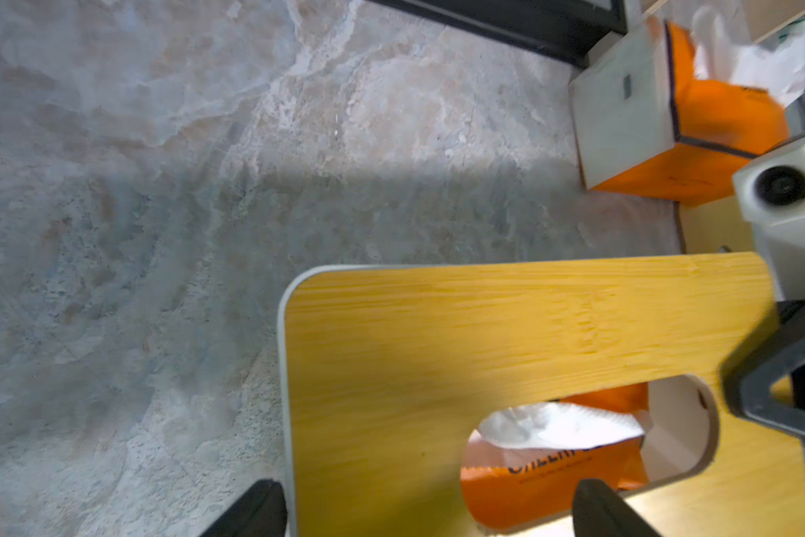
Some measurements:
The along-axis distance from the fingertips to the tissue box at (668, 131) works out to 17.9 cm.
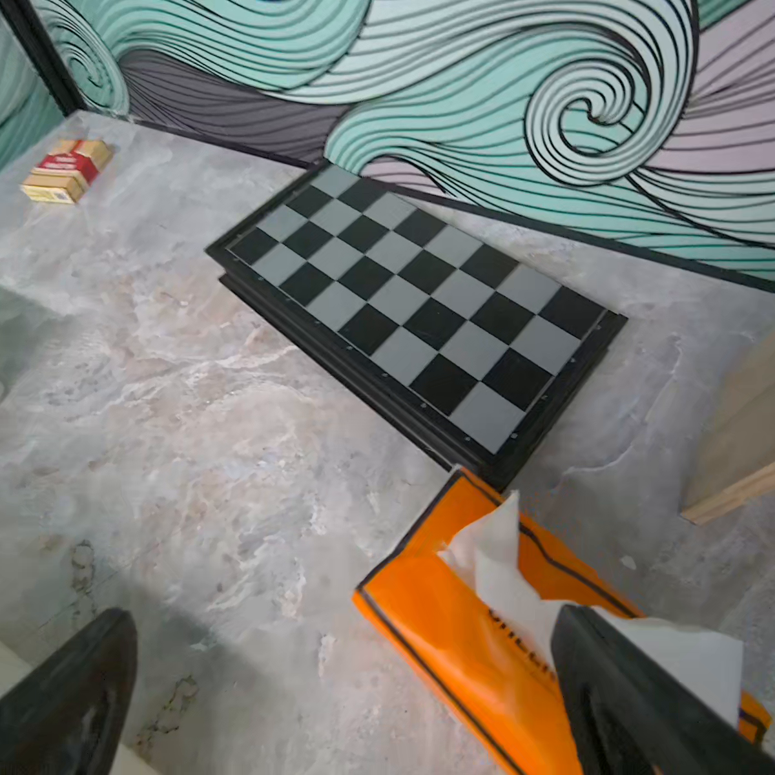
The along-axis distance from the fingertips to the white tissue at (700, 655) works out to 4.1 cm.
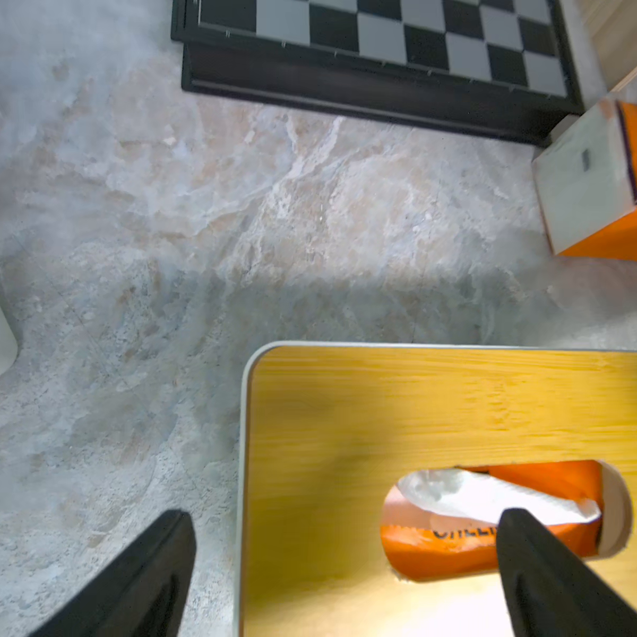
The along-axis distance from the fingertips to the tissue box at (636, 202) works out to 18.0 cm.
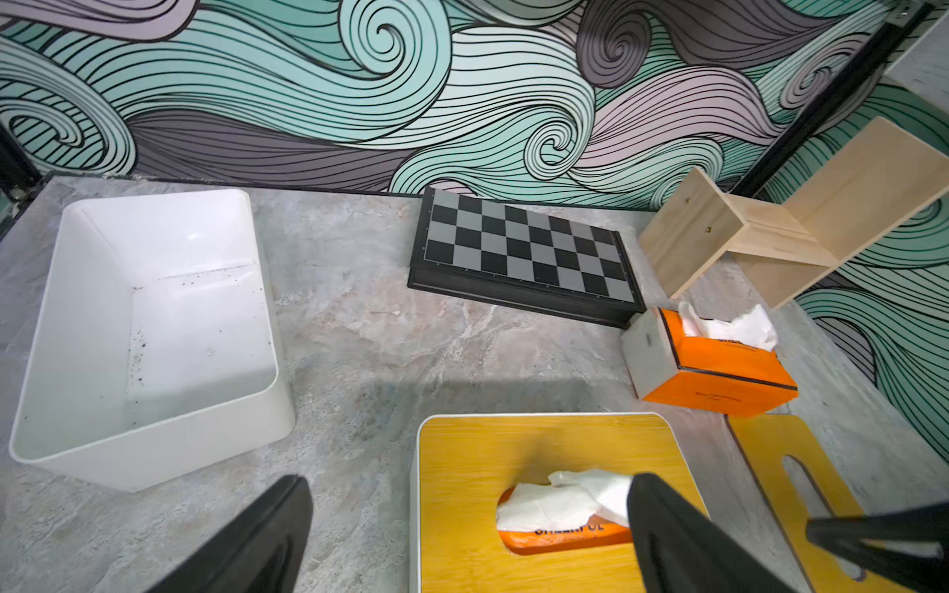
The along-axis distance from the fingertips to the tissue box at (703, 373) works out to 22.0 cm.
